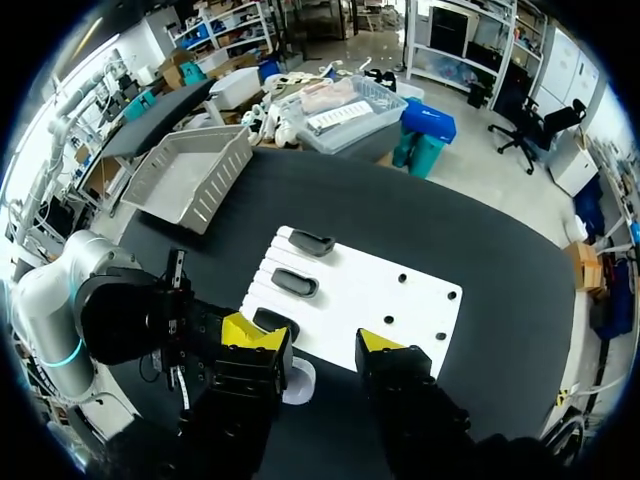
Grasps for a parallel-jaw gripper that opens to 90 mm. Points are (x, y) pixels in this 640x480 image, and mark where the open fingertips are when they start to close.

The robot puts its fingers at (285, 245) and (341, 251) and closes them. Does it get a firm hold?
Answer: Yes

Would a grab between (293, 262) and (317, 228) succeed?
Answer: Yes

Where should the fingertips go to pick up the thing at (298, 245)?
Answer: [[306, 262], [318, 234]]

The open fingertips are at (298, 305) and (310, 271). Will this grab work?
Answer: Yes

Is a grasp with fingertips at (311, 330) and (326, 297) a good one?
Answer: No

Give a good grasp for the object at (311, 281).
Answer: [[290, 301], [304, 270]]

